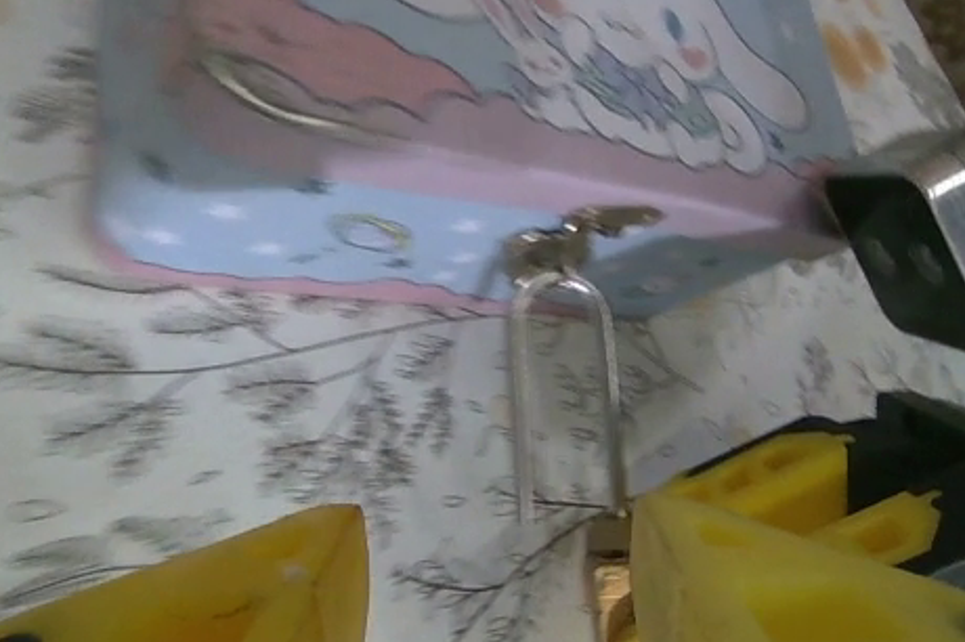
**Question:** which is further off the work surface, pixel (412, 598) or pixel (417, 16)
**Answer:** Pixel (417, 16).

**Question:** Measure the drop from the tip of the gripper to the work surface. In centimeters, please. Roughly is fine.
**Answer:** Approximately 8 cm.

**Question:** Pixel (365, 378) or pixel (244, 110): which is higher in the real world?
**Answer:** Pixel (244, 110).

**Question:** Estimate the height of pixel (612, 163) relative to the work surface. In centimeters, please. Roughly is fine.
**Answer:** Approximately 7 cm.

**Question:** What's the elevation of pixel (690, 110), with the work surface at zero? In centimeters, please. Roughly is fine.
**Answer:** Approximately 7 cm.

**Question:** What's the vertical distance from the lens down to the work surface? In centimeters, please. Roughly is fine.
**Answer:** Approximately 16 cm.

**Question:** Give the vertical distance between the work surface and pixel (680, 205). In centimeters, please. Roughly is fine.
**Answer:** Approximately 7 cm.

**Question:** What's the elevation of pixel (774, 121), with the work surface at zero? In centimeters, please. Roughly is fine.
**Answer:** Approximately 7 cm.

